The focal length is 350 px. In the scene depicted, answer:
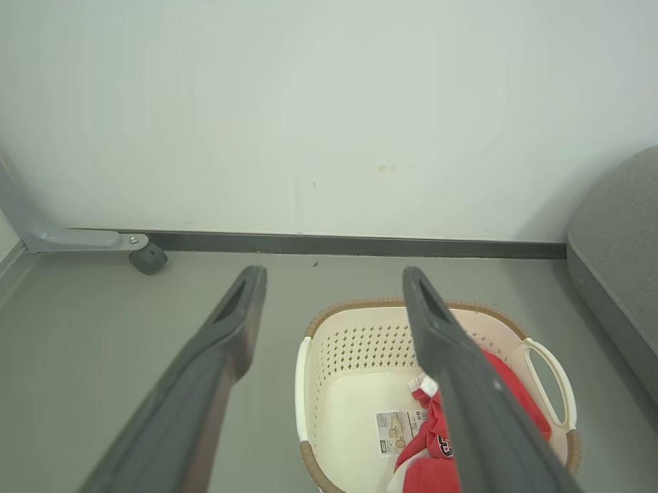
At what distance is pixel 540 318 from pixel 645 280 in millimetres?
188

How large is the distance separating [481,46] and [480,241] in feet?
1.253

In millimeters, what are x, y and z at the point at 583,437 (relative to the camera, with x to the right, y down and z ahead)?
(385, 287, 474)

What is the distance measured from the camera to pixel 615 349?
58.6 cm

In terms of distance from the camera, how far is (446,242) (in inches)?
28.21

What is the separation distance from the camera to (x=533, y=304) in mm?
658

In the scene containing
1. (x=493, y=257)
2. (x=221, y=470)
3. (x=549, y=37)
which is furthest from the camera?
(x=493, y=257)

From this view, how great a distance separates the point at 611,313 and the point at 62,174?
38.01 inches

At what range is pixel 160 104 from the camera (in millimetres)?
515

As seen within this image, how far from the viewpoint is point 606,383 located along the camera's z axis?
0.539 m

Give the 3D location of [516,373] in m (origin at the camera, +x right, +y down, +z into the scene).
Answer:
(0.248, 0.168, 0.429)

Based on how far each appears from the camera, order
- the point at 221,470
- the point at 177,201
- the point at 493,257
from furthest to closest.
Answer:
1. the point at 493,257
2. the point at 177,201
3. the point at 221,470

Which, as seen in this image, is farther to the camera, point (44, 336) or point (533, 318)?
point (533, 318)

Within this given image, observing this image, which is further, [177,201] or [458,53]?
[177,201]

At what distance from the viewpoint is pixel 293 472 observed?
1.377ft

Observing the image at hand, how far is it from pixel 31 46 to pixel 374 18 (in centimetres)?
46.9

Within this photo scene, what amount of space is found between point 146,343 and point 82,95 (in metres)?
0.391

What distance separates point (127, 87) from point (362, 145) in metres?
0.365

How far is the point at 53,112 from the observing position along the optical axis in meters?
0.512

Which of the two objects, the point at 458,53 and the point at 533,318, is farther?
the point at 533,318

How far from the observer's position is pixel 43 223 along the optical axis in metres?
0.583

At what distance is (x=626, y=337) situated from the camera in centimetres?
51.8

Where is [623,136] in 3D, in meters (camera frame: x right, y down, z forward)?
(0.513, -0.192, 0.571)
